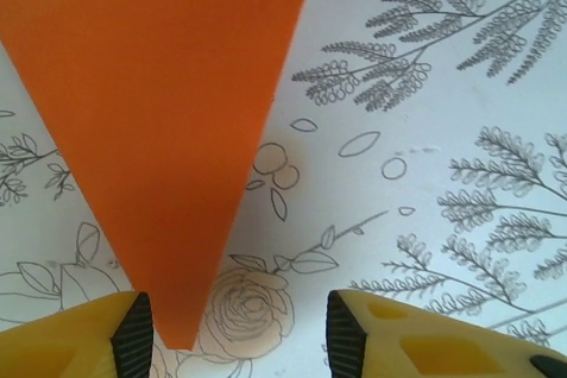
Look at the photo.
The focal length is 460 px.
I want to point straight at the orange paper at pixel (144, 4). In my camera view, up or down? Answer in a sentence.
That's a move up.

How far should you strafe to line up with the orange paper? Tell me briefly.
Probably 2 centimeters left.

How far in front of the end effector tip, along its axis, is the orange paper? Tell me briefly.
Around 4 centimeters to go.

